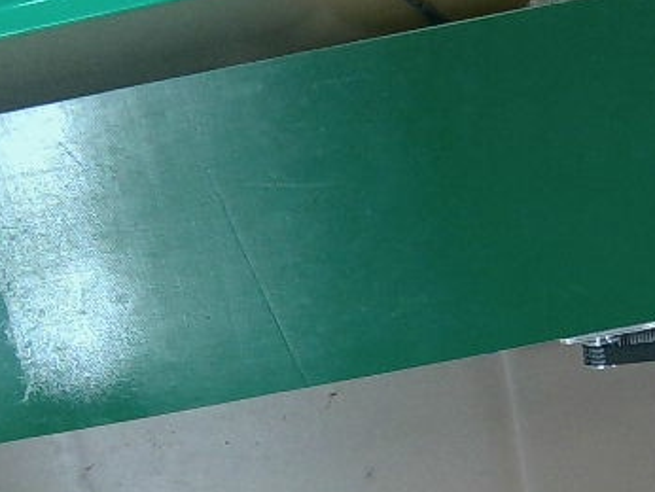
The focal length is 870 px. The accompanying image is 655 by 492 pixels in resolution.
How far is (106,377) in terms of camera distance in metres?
0.427

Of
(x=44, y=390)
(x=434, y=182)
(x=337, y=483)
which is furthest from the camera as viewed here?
(x=337, y=483)

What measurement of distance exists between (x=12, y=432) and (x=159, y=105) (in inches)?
6.78

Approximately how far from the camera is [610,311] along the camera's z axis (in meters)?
0.395

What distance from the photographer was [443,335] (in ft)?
1.329

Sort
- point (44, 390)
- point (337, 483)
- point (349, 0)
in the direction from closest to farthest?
point (44, 390) < point (349, 0) < point (337, 483)

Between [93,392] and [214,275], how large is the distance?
0.270 ft

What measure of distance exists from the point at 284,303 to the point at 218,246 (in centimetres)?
3.9

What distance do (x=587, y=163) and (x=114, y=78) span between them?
0.247 meters

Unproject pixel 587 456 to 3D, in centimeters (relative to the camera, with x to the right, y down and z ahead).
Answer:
(14.9, 12.1, 48.2)

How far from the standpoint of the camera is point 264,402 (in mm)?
498

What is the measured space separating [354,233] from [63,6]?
181mm

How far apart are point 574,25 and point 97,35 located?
9.53 inches

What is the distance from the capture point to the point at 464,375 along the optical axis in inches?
19.00

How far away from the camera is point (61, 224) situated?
419mm

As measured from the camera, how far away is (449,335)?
405 mm

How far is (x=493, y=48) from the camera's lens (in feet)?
1.266

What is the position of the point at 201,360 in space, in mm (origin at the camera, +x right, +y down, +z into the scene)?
(-59, 54, 420)

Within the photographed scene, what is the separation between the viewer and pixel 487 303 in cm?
40.1

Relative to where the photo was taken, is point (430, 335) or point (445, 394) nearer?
point (430, 335)

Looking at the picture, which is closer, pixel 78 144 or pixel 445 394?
pixel 78 144

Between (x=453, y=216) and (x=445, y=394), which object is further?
(x=445, y=394)

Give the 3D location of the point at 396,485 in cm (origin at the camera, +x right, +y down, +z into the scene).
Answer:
(3.9, 13.9, 49.7)
